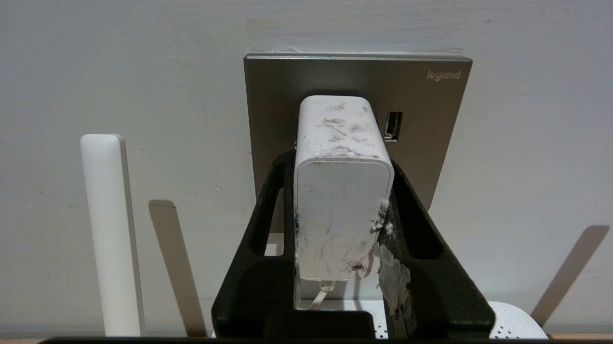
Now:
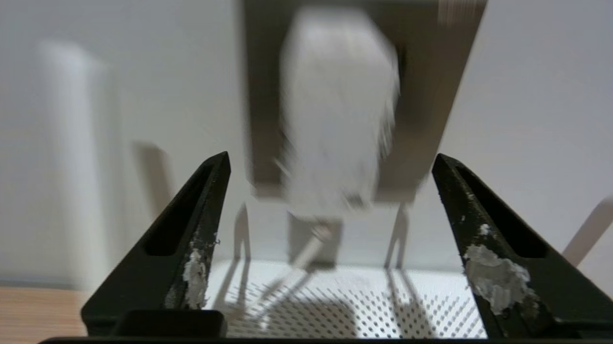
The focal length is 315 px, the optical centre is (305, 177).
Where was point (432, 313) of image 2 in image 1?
hidden
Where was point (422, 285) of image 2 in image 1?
hidden
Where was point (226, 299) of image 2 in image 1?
hidden
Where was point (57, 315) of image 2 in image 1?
out of view
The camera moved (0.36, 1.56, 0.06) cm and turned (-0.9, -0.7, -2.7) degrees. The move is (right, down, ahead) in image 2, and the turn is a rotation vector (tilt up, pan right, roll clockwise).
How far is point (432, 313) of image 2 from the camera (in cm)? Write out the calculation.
In image 1: hidden, so can't triangulate
Estimated depth ≈ 20.8 cm
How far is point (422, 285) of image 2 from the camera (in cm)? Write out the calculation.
In image 1: hidden, so can't triangulate
Estimated depth ≈ 21.6 cm
